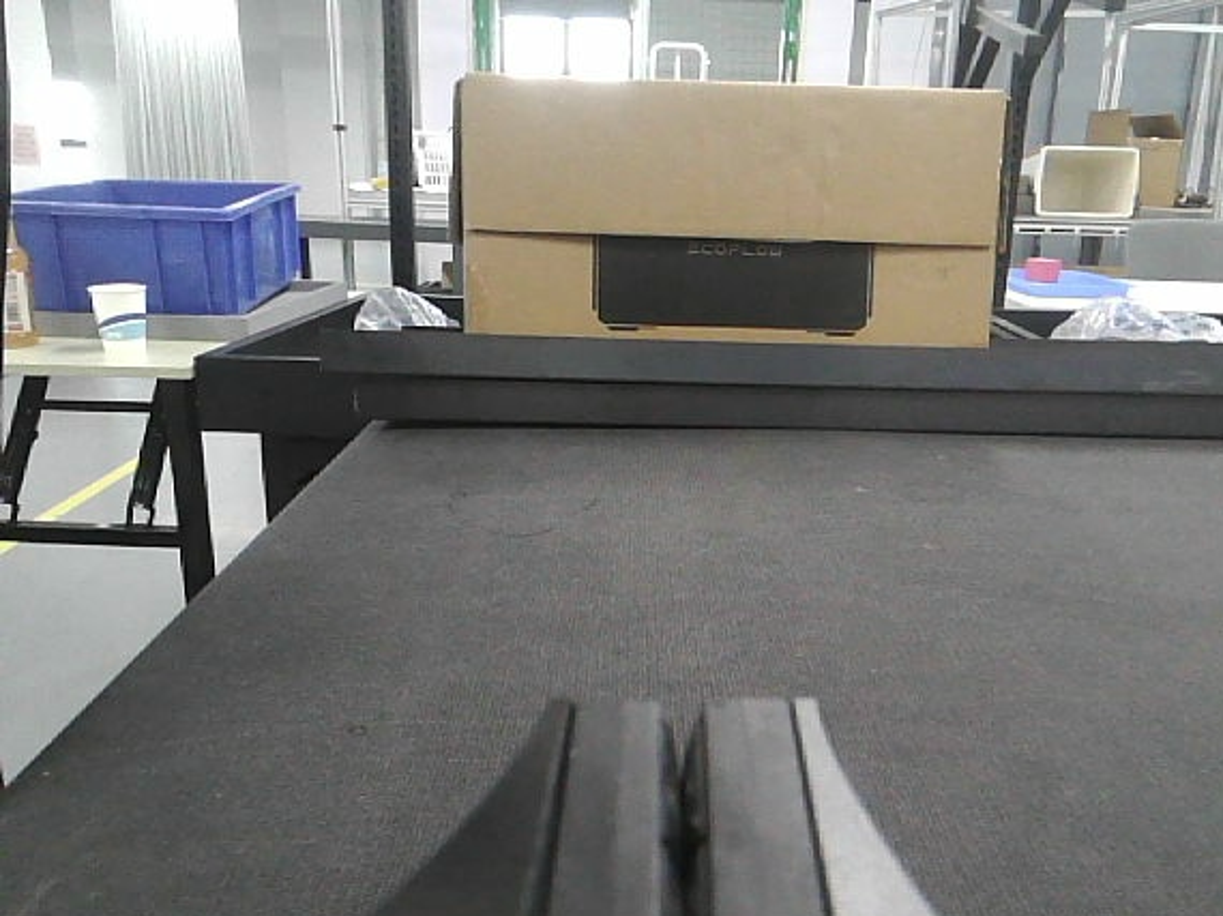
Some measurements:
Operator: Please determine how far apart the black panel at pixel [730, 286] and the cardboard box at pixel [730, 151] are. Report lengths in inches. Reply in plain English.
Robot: As the crow flies, the black panel at pixel [730, 286] to the cardboard box at pixel [730, 151] is 4.2 in.
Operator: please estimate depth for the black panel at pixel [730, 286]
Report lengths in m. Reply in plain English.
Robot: The depth of the black panel at pixel [730, 286] is 0.879 m.
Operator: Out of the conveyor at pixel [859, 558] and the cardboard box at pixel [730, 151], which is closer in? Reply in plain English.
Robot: In the comparison between the conveyor at pixel [859, 558] and the cardboard box at pixel [730, 151], the closer to the camera is the conveyor.
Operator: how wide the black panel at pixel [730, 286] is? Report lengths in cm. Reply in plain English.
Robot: Measured across, the black panel at pixel [730, 286] comes to 7.4 cm.
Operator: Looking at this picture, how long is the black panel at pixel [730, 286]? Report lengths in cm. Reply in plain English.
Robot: From one end to the other, the black panel at pixel [730, 286] is roughly 23.5 cm.
